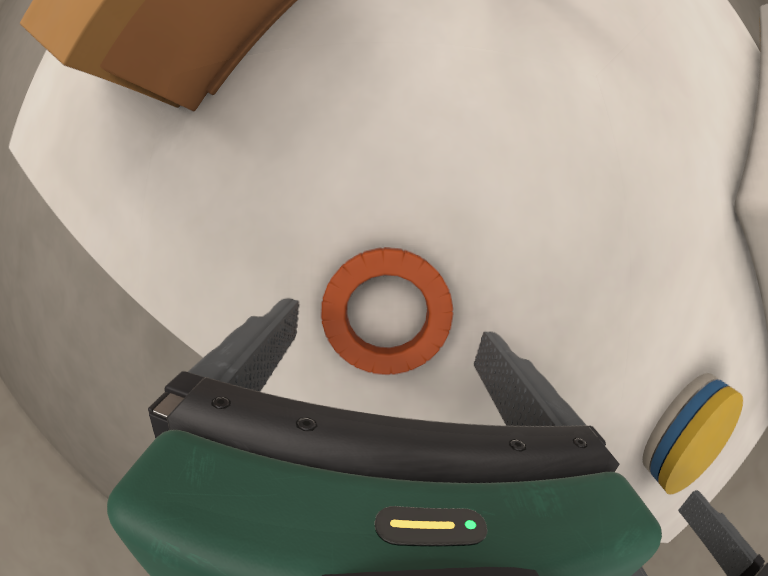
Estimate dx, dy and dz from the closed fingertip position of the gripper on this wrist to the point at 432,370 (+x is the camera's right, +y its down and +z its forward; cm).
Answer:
(3.4, 3.6, 5.1)

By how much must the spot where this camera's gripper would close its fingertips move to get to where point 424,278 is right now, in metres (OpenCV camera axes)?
(0.023, -0.034, 0.019)

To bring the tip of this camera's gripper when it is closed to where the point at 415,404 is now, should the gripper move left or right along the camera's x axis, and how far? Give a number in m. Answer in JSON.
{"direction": "right", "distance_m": 0.022}

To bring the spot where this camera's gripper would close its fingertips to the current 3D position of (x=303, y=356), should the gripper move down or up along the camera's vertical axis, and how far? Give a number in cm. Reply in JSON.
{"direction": "down", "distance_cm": 2.5}

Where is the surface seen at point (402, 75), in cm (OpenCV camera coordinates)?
(1.3, -14.6, 18.1)

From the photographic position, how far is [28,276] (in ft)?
3.327

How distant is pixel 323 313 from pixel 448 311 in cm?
8.4

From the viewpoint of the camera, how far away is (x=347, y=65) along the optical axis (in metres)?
0.179

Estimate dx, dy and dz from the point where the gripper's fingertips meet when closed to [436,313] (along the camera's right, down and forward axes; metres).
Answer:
(0.032, -0.011, 0.025)

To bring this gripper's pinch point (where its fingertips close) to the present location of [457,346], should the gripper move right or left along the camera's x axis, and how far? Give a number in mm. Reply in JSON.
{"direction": "right", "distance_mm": 52}

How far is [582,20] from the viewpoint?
6.31 inches

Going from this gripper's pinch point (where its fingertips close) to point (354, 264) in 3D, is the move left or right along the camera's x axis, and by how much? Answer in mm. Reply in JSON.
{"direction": "left", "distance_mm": 22}

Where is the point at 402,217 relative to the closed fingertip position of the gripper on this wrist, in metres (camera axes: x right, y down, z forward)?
(0.009, -0.075, 0.023)

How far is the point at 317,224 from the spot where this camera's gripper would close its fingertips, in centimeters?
9.0

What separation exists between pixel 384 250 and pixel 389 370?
0.280 ft

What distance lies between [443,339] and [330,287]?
0.279 ft

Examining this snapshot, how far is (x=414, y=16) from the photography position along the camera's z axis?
0.168 m

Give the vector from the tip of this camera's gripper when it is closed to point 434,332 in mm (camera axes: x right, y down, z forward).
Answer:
(31, 3, 28)

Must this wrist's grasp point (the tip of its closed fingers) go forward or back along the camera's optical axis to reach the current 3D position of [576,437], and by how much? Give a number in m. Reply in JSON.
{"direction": "back", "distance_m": 0.115}

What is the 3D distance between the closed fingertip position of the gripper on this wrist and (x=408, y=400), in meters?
0.087
